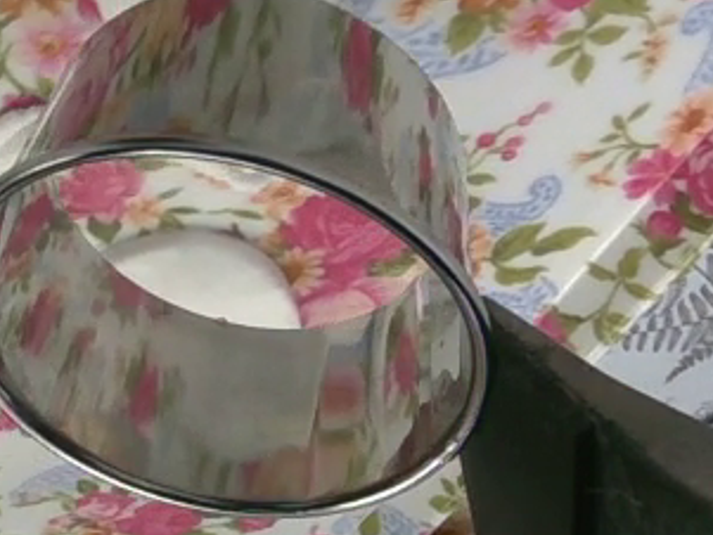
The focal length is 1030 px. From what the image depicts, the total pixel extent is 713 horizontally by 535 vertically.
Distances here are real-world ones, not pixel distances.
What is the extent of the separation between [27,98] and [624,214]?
0.149 metres

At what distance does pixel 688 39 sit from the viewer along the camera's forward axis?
22.8 cm

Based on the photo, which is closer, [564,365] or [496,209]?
[564,365]

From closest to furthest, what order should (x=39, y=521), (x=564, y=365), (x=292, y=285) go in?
1. (x=564, y=365)
2. (x=292, y=285)
3. (x=39, y=521)

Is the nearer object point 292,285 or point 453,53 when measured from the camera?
point 453,53

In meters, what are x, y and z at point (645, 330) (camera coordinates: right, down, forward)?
(0.081, 0.017, 0.308)

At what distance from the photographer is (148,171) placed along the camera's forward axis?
0.208m

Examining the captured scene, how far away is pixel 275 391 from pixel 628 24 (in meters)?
0.114

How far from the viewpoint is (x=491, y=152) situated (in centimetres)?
23.4

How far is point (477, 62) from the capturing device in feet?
0.704

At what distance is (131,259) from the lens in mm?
217

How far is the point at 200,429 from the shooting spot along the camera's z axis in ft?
0.520

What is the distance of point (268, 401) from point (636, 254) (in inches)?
5.27

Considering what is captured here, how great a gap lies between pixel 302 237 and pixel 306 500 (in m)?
0.094

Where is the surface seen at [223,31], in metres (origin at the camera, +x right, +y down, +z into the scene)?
(-0.016, -0.029, 0.122)

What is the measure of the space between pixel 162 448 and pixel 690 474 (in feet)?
0.286

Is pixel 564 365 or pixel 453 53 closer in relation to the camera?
pixel 564 365

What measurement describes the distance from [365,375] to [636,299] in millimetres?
127

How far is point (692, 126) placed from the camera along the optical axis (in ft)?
0.814

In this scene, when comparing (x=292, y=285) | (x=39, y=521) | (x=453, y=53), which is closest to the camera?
(x=453, y=53)

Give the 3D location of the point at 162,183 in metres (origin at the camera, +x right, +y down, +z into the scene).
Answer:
(-0.041, -0.018, 0.212)

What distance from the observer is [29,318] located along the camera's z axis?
5.65 inches

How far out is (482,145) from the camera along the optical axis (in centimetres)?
23.2
